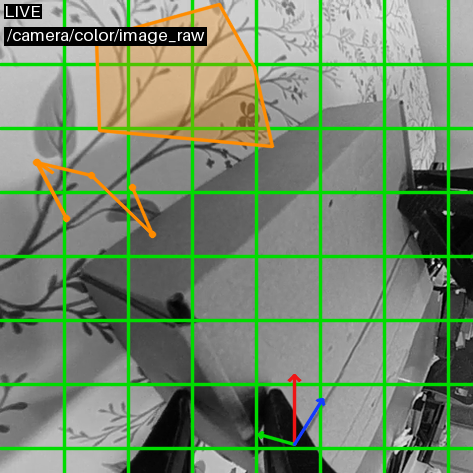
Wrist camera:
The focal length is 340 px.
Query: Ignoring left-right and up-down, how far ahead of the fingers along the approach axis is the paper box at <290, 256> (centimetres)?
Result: Approximately 1.9cm
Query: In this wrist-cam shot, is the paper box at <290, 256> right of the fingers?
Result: Yes
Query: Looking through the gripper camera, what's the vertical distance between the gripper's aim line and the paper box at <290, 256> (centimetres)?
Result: Up: 4.2cm
